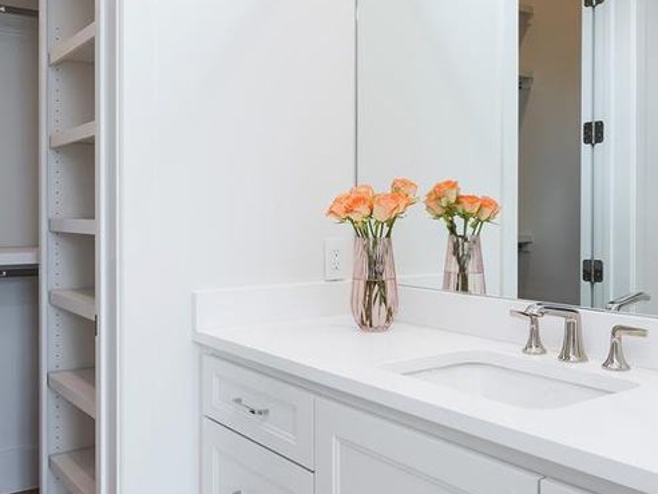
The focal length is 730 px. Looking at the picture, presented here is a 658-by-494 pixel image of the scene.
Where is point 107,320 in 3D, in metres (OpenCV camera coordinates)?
(-0.49, 0.16, 1.67)

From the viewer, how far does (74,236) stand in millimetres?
2378

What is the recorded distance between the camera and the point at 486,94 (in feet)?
5.69

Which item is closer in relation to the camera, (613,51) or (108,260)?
(613,51)

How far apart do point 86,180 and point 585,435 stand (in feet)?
6.23

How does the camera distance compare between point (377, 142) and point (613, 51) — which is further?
point (377, 142)

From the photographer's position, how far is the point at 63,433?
7.61 feet

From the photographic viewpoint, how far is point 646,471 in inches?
29.9

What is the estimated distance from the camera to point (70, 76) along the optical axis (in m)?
2.34

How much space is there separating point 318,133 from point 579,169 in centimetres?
71

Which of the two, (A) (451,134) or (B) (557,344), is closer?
(B) (557,344)

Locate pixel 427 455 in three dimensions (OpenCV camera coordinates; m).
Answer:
(0.15, 0.31, 1.07)

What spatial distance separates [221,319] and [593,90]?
968 millimetres

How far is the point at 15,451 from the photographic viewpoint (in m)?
2.80

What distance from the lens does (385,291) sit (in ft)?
5.64

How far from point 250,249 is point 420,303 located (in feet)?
1.45

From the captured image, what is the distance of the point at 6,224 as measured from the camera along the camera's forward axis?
9.13 ft

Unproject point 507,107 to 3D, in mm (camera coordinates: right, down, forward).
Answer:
(414, -321, 1672)

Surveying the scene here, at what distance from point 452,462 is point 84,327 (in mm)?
1682

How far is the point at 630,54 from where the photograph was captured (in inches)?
54.4

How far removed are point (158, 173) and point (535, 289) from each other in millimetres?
874
